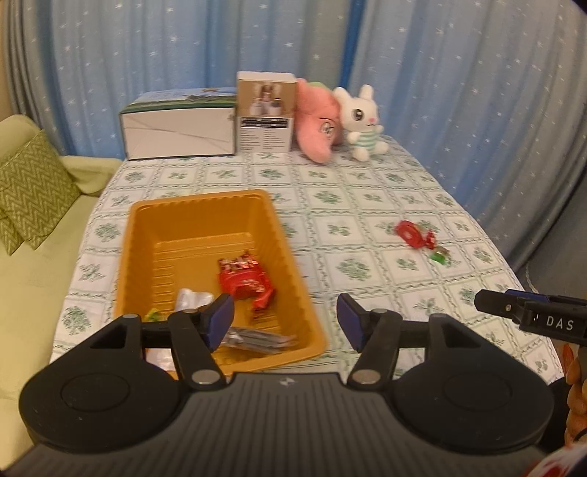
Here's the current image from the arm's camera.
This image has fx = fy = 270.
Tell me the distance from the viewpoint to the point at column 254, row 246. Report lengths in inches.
It's roughly 16.8 in from the lens.
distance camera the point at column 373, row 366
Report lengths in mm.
That's 65 mm.
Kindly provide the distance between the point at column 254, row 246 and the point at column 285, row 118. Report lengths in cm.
I get 34.5 cm.
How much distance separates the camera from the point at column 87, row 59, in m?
The depth is 0.735 m.
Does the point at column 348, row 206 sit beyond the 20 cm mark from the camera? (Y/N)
Y
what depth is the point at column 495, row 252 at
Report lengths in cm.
It's 47.4 cm away.
